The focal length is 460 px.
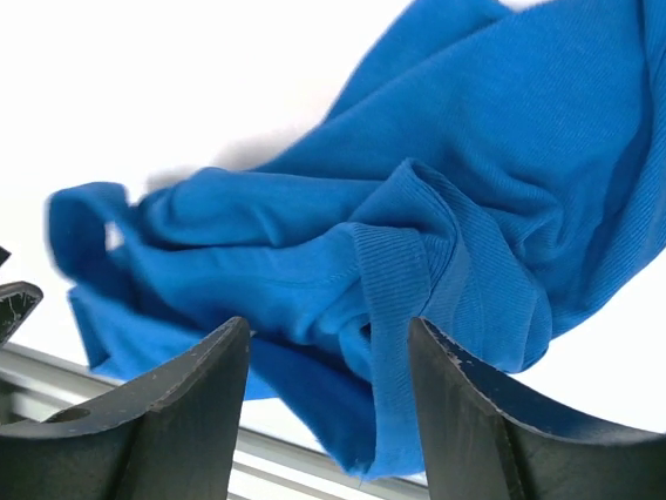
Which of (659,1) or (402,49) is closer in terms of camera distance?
(659,1)

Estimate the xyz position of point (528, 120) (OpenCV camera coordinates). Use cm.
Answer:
(8.0, -5.3, 18.7)

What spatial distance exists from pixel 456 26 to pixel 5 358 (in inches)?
16.23

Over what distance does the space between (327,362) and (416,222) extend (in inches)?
4.40

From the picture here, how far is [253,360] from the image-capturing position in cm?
23.6

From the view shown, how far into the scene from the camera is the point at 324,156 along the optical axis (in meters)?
0.226

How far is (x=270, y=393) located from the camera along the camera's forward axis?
26.6 centimetres

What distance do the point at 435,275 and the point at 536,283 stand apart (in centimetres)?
7.0

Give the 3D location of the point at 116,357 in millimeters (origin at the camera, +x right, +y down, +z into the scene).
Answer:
(-127, 63, 269)

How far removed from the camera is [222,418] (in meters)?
0.109

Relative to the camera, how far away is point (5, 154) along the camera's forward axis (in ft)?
1.041

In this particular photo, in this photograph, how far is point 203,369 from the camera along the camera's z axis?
9.8 cm

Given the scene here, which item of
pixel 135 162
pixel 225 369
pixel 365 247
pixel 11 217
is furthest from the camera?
pixel 11 217

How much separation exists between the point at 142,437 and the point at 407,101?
0.558 ft

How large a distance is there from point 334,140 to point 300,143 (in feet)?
0.068

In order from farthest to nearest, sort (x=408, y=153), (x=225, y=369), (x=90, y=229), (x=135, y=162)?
(x=135, y=162), (x=90, y=229), (x=408, y=153), (x=225, y=369)

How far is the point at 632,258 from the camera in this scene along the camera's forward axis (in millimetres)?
194

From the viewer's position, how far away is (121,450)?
0.193 feet

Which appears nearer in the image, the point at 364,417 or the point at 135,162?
the point at 364,417

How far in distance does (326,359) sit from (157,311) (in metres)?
0.098

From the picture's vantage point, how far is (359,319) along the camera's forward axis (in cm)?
20.7

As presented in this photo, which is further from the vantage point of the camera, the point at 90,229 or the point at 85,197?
the point at 90,229

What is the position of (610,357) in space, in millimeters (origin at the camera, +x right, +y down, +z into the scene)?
(143, 55, 231)
